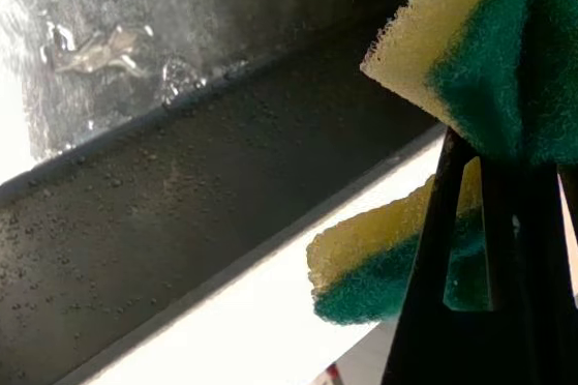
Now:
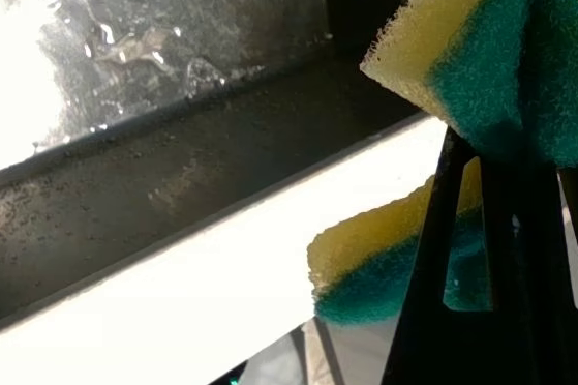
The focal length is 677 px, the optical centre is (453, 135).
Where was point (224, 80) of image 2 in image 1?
[205, 80]
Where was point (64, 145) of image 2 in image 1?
[28, 172]
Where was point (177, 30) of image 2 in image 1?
[148, 28]
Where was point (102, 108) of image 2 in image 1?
[69, 125]
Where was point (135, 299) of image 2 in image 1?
[139, 383]
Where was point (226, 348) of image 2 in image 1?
out of view
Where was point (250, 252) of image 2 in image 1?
[263, 308]
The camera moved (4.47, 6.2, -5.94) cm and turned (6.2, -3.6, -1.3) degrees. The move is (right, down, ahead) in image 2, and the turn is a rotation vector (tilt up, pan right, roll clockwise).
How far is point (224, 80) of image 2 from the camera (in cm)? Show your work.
Same point in image 1: (205, 80)
Lens distortion: small
With the camera's turn undone = (205, 80) rotated by (-6.2, 3.6, 1.3) degrees = (253, 149)
Parallax in y = 149 - 80 = 69 px
Pixels from centre = 149 - 135 = 14 px
Depth = (focal length * move down - pixels from centre * move ahead) / parallax = (677 * 6.2 - 14 * (-5.94)) / 69 = (4197.4 - (-83.16)) / 69 = 4280.56 / 69 = 62.0 cm
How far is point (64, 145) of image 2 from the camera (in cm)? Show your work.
Same point in image 1: (28, 172)
Lens distortion: small
With the camera's turn undone = (28, 172) rotated by (-6.2, 3.6, 1.3) degrees = (79, 235)
Parallax in y = 235 - 145 = 90 px
Pixels from centre = 235 - 135 = 100 px
Depth = (focal length * move down - pixels from centre * move ahead) / parallax = (677 * 6.2 - 100 * (-5.94)) / 90 = (4197.4 - (-594)) / 90 = 4791.4 / 90 = 53.2 cm
